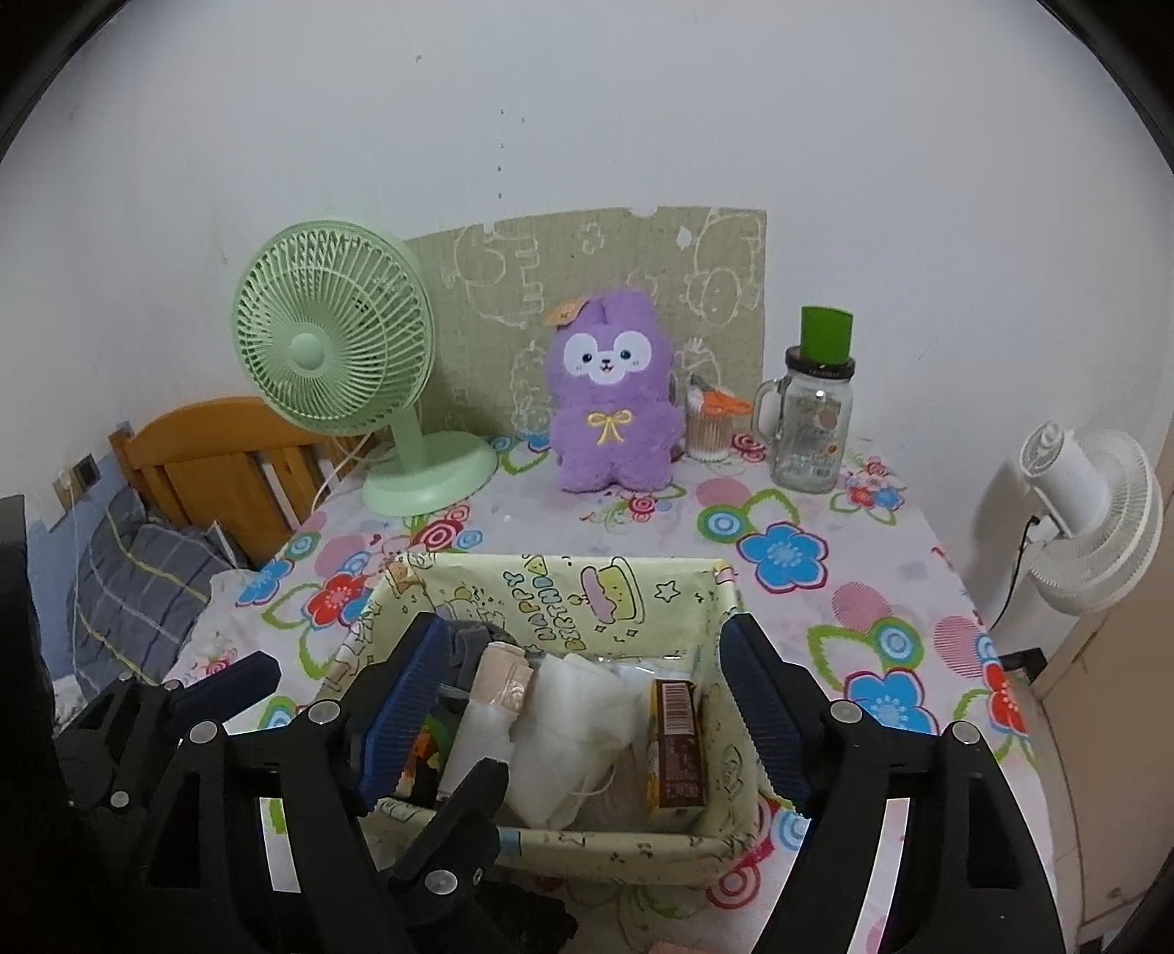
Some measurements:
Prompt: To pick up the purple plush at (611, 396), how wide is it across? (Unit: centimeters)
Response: about 12.4 cm

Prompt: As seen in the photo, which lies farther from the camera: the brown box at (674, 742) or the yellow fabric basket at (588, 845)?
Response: the brown box

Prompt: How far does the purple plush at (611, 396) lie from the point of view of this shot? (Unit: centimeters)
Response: about 43.7 cm

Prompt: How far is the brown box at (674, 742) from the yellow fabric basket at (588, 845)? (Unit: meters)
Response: about 0.079 m

